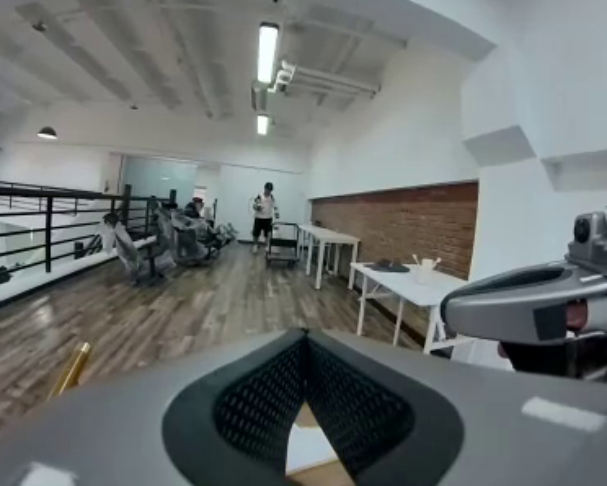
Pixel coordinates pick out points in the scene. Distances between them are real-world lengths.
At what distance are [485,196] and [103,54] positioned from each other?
582.3 centimetres

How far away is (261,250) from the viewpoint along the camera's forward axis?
555.0cm

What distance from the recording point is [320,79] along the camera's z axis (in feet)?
8.788

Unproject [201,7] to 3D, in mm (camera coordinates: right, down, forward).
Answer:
(-1050, -2340, 1710)

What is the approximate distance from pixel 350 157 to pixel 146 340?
351.6 centimetres

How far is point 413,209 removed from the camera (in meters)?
2.322

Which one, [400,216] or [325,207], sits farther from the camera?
[325,207]

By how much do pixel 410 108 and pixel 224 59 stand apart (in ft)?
10.044

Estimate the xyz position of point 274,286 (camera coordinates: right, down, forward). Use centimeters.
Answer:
(-40.0, 61.3, 345.3)

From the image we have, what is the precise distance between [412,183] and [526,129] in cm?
128.1

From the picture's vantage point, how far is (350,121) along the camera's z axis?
3.740m

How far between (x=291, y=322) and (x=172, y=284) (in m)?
1.602

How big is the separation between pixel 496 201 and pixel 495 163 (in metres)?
0.228

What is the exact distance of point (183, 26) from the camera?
234.6 cm

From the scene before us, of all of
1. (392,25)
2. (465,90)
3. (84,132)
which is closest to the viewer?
(392,25)

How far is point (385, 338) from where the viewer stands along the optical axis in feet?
7.178

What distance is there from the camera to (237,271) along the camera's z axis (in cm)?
391.1

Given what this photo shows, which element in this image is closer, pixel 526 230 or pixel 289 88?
pixel 526 230

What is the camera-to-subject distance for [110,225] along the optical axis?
234.3 centimetres

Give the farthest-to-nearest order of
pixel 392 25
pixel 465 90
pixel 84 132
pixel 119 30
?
1. pixel 84 132
2. pixel 119 30
3. pixel 465 90
4. pixel 392 25

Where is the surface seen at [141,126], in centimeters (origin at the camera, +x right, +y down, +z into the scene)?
(-375.1, -258.6, 464.4)

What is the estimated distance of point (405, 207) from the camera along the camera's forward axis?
2.465 meters
